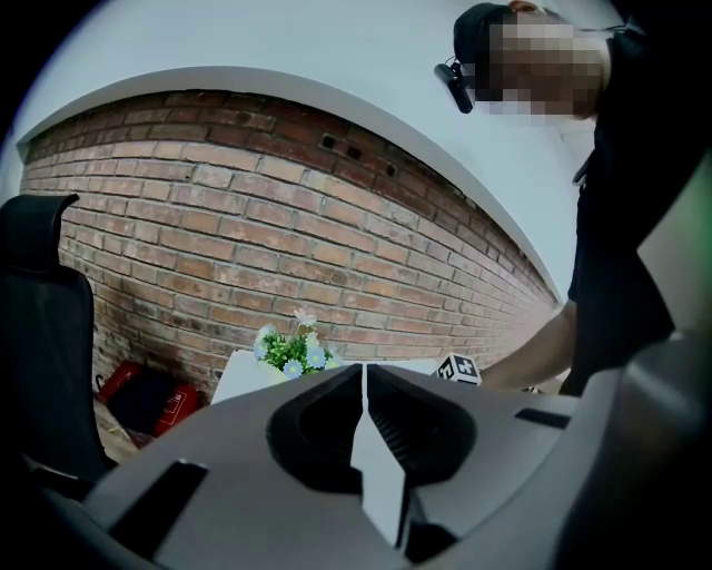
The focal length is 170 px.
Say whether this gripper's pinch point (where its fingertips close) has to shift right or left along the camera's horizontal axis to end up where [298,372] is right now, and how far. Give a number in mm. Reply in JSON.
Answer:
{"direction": "left", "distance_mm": 117}

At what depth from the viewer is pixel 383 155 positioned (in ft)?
1.375

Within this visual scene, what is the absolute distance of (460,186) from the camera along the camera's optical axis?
0.460 metres

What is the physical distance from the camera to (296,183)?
1.234ft

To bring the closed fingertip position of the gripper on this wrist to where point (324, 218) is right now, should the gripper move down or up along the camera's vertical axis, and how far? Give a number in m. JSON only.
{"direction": "up", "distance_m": 0.225}

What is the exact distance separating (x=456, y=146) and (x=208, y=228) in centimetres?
67.5

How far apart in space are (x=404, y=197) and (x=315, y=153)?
0.941 ft

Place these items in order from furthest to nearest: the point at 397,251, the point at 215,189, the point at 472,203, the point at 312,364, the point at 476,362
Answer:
1. the point at 476,362
2. the point at 472,203
3. the point at 397,251
4. the point at 215,189
5. the point at 312,364

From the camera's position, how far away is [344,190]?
1.372ft

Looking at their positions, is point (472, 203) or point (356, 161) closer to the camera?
point (356, 161)

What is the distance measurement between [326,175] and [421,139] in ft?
0.839

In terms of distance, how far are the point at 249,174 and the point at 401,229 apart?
450 millimetres

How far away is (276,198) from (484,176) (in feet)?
1.950

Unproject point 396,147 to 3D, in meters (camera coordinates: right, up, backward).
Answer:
(0.116, 0.413, -0.422)

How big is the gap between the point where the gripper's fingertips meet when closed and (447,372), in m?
0.288

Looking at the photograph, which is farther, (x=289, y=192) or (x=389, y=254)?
(x=389, y=254)

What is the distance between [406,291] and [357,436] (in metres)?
0.447

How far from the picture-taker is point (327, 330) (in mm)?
509

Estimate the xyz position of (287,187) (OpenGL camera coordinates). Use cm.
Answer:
(-17.9, 24.2, -37.3)

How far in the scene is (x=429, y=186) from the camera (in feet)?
1.612

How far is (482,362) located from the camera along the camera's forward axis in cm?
95.2

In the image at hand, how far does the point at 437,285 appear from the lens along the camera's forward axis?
0.609 m

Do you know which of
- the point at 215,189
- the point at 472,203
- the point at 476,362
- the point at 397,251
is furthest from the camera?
the point at 476,362

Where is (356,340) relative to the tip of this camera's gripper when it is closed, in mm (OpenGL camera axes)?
(-14, -140, -444)

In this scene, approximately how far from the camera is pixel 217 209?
0.329 metres

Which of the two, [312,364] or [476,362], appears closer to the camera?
[312,364]

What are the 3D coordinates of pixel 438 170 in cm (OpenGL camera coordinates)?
(24.6, 34.4, -42.8)
